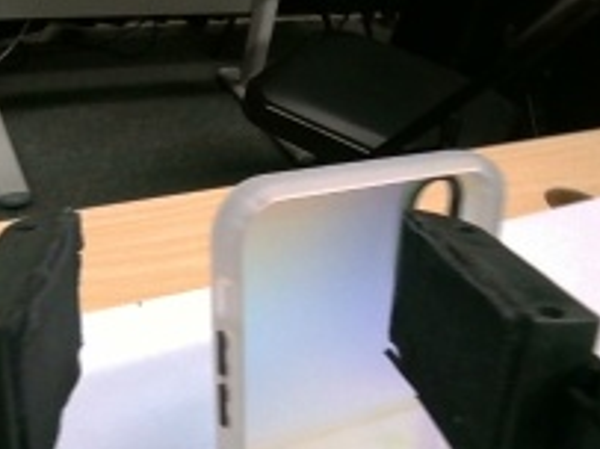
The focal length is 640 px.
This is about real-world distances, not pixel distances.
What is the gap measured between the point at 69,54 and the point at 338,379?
195.8cm

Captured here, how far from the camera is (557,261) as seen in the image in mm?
394

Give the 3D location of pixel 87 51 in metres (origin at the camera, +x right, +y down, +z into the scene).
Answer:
(-0.658, -0.536, 1.933)

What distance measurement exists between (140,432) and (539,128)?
1352 mm

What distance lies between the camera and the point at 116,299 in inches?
11.59

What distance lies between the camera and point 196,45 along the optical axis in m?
2.14

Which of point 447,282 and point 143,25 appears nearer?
point 447,282

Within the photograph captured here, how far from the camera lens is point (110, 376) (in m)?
0.25

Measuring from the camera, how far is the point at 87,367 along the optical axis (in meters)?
0.25

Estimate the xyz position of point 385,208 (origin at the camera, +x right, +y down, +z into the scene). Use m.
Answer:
(0.018, -0.003, 0.145)

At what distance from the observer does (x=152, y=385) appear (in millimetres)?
251

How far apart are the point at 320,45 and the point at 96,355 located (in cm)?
98.2

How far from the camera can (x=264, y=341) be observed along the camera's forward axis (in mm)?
140

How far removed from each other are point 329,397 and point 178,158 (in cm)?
148.2

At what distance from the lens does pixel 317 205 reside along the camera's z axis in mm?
134

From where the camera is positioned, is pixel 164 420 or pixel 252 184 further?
pixel 164 420

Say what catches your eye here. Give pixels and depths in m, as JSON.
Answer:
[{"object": "case", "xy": [341, 394], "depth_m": 0.161}]

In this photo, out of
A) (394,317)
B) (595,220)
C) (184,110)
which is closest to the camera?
(394,317)
